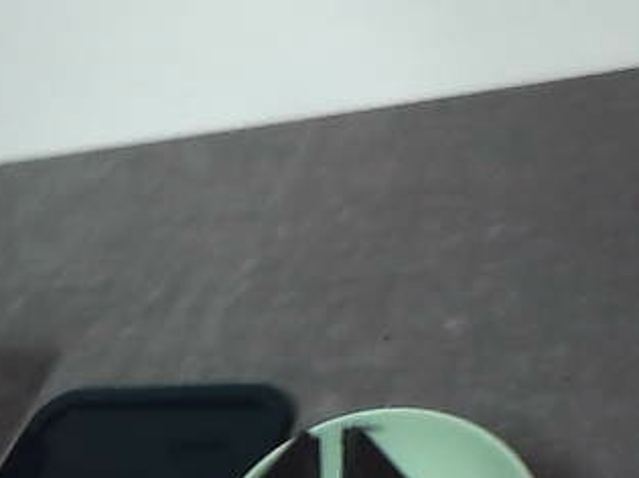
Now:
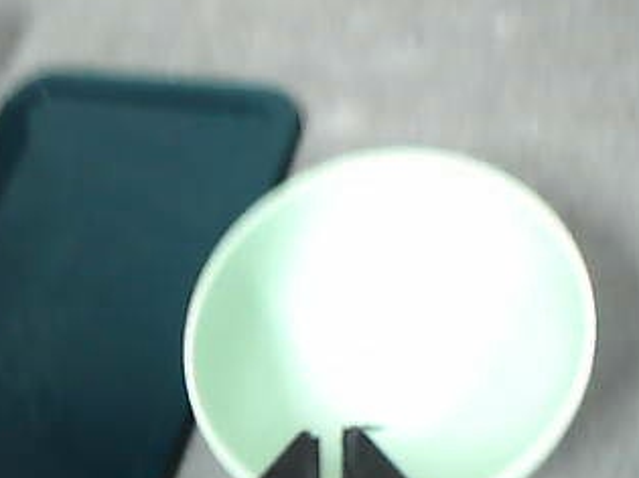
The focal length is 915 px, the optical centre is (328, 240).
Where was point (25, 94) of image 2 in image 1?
[53, 410]
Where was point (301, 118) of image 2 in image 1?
[292, 407]
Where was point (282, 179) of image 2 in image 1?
hidden
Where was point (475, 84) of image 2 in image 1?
[436, 370]
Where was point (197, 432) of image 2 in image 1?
out of view
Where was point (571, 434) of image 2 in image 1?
out of view
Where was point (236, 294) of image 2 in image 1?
out of view
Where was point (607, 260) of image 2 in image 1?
out of view
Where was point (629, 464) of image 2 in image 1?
out of view
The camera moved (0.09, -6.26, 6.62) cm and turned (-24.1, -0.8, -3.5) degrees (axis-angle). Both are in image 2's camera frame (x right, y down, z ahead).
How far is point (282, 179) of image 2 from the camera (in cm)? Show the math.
Match in image 1: hidden, so can't triangulate
Estimated depth: about 41.0 cm
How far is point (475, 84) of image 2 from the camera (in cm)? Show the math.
Match in image 1: (436, 370)
Lens distortion: small
With the camera's turn undone = (436, 370) rotated by (24.1, 0.8, 3.5) degrees = (456, -15)
Shift in y = -15 - 84 = -99 px
Pixels from centre = -15 - 240 = -255 px
Depth = (focal length * move down - pixels from centre * move ahead) / shift = (915 * (-6.26) - (-255) * 6.62) / (-99) = (-5727.9 - (-1688.1)) / (-99) = -4039.8 / (-99) = 40.8 cm
